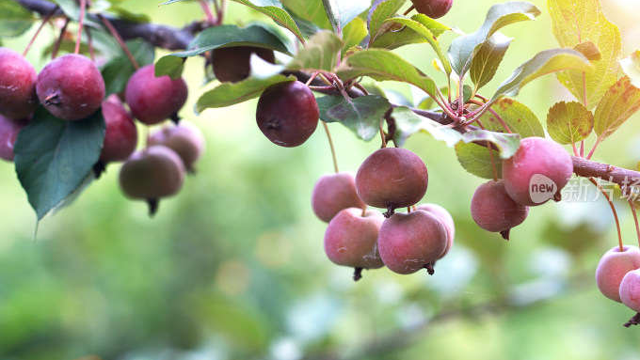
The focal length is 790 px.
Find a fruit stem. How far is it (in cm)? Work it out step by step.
Location: (331, 146)
Endpoints: (323, 120), (337, 171)
Apparent size = sqrt((337 - 323)^2 + (171 - 120)^2) = 53 px
Actual size: about 2.2 cm
Depth = focal length * actual size / apparent size = 790 * 2.2 / 53 = 32.8 cm
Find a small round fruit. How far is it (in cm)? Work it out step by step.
Location: (392, 179)
Endpoints: (356, 183), (428, 175)
Apparent size = sqrt((428 - 356)^2 + (183 - 175)^2) = 72 px
Actual size: about 2.4 cm
Depth = focal length * actual size / apparent size = 790 * 2.4 / 72 = 26.3 cm
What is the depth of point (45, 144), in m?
0.32
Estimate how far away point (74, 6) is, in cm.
34.1
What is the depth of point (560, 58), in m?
0.24
